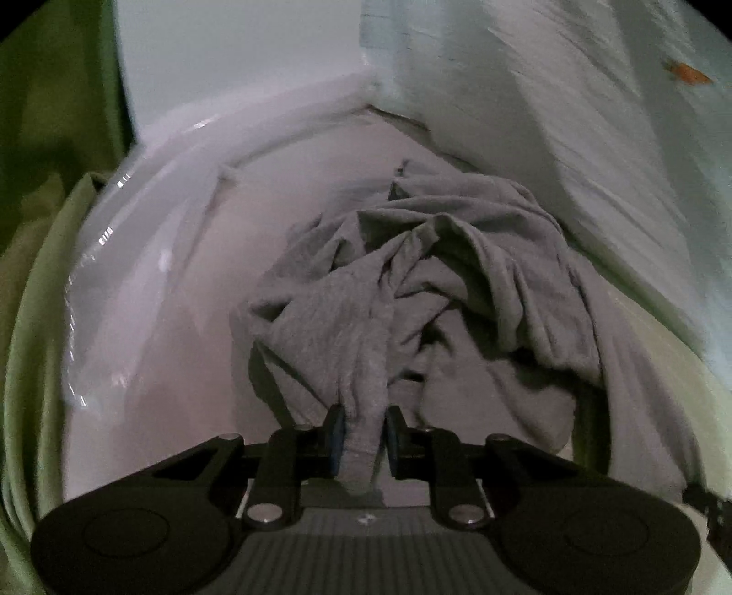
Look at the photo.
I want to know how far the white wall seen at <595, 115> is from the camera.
Roughly 29.1 cm.

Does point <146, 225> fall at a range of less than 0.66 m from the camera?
Yes

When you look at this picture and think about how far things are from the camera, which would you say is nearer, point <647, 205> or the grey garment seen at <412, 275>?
The grey garment seen at <412, 275> is closest.

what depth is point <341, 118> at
The depth is 46.7 cm.

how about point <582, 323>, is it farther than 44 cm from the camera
No

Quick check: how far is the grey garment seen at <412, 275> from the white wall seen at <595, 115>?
About 34.7 cm.

